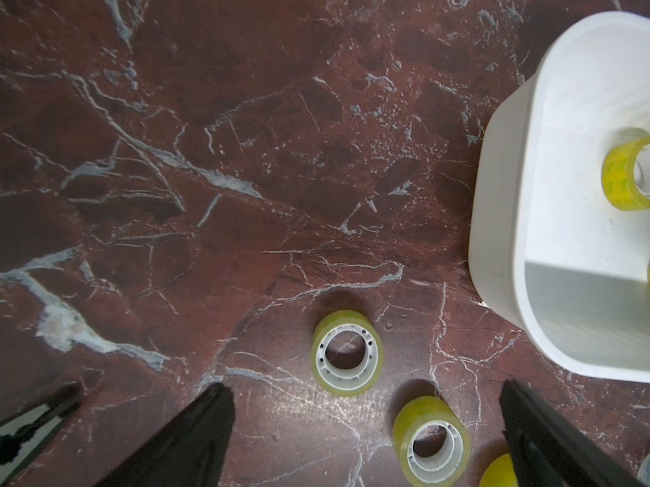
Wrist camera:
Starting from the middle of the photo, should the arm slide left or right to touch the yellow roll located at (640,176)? Right.
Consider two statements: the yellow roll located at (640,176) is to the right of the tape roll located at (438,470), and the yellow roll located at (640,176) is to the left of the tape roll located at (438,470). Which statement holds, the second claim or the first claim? The first claim.
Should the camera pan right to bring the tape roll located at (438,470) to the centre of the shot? Yes.
